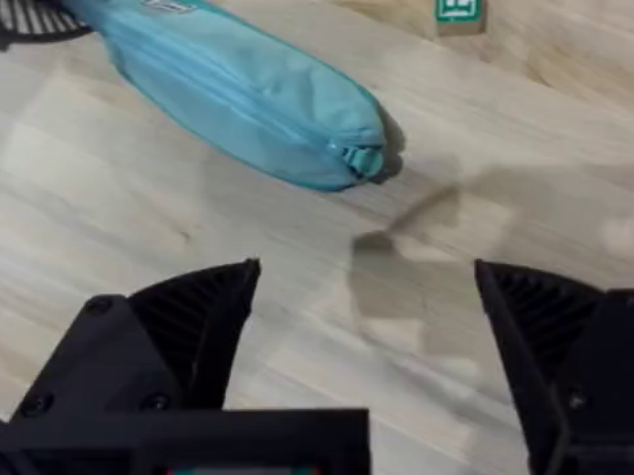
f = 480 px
Who's farther from the camera here, the bag seen at <241, 93> or the spot at pixel <427, 289>?
=> spot at pixel <427, 289>
Let me know the depth of the spot at pixel <202, 296>. Report lengths in centimeters.
=> 16.0
Given the spot at pixel <245, 126> and the spot at pixel <358, 276>, return the one farther from the camera.
=> spot at pixel <358, 276>
Depth reading at the spot at pixel <153, 119>? Report lengths in centimeters.
=> 40.8
